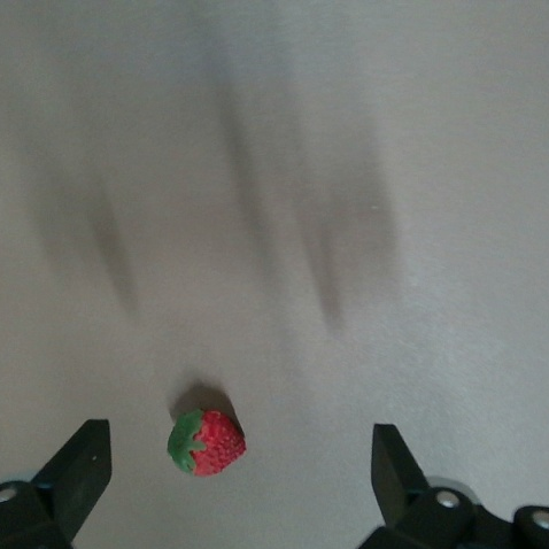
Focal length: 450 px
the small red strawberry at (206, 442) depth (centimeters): 20.1
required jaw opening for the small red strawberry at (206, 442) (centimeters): 3.1
